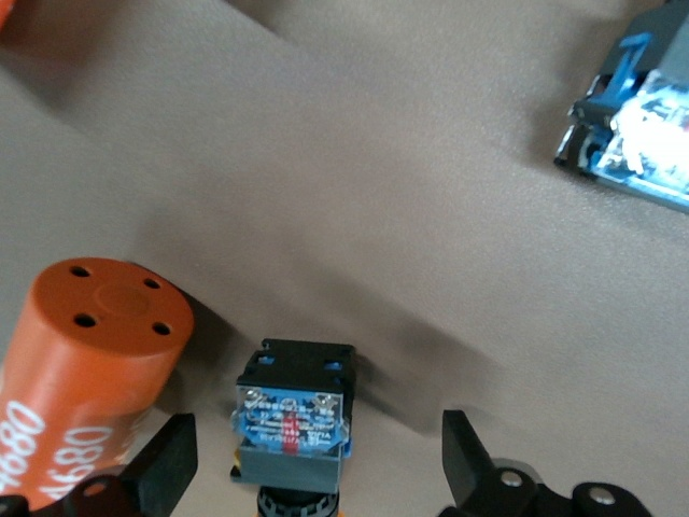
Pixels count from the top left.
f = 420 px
right of the claw: the orange cylinder at pixel (103, 329)?

no

Where along the depth axis is the orange cylinder at pixel (103, 329), counting from the camera?

Estimated at 11.4 centimeters.

